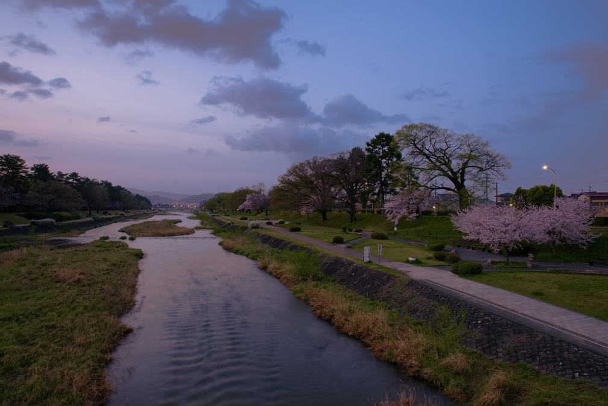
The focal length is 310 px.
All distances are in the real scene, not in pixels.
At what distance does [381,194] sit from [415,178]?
16.4 m

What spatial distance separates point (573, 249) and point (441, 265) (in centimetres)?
945

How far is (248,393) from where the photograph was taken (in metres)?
9.42

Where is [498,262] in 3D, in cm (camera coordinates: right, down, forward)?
(1241, 382, 1948)

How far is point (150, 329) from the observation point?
13.9 meters

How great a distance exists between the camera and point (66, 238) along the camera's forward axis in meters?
44.6

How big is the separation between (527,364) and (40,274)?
25.4m

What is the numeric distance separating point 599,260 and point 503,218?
5.83 m

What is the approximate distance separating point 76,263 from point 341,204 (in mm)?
43494

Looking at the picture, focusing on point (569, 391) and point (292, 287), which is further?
point (292, 287)

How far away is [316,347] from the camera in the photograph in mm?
12605

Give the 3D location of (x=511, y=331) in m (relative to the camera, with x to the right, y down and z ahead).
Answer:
(6.85, 4.24, 10.06)

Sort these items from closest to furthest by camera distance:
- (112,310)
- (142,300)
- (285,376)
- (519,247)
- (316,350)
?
(285,376) < (316,350) < (112,310) < (142,300) < (519,247)

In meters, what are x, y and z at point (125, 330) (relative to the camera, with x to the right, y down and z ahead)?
(-7.88, 5.64, 13.49)

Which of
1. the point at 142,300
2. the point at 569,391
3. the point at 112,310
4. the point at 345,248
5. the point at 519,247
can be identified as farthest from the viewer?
the point at 345,248

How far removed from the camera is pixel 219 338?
13148mm

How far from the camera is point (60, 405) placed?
766 centimetres

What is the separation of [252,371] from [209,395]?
1.75 meters

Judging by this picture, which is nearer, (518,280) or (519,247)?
(518,280)

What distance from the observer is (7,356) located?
30.6ft

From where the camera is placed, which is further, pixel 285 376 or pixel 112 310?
pixel 112 310

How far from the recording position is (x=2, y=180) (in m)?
63.3

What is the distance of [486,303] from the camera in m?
12.3
